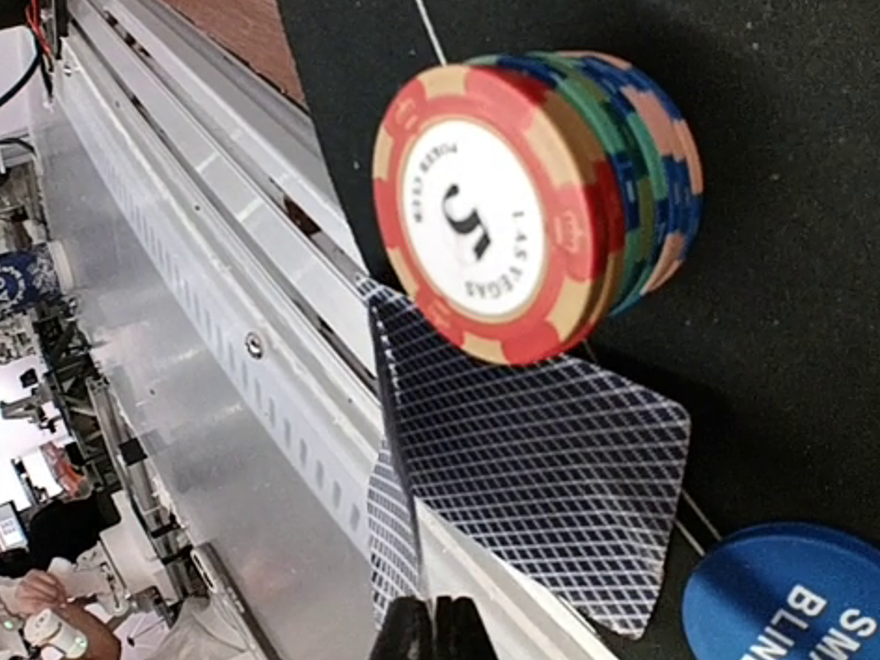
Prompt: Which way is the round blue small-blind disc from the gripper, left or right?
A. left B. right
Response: B

